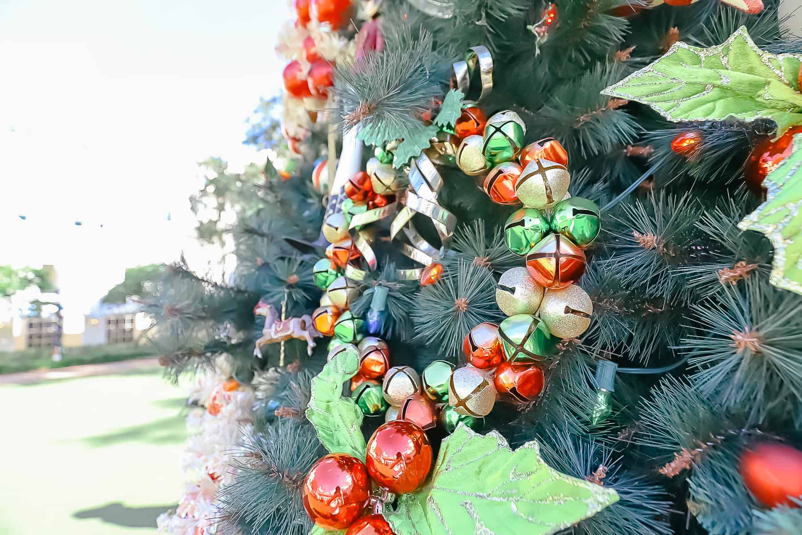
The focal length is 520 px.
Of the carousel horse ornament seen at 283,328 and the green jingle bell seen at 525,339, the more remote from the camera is the carousel horse ornament.
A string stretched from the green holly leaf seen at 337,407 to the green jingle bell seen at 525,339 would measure 193 mm.
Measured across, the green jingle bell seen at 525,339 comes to 54 mm.
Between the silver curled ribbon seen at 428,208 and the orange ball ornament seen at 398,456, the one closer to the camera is the orange ball ornament.
